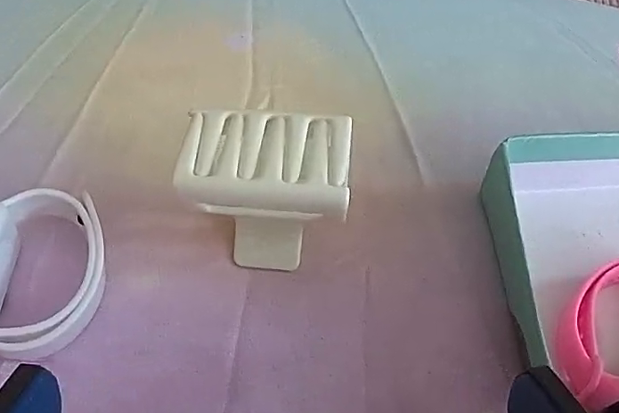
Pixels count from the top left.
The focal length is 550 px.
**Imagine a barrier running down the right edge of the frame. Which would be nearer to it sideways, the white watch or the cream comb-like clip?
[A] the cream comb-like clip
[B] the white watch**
[A]

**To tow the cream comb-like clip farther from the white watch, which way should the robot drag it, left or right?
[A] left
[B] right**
[B]

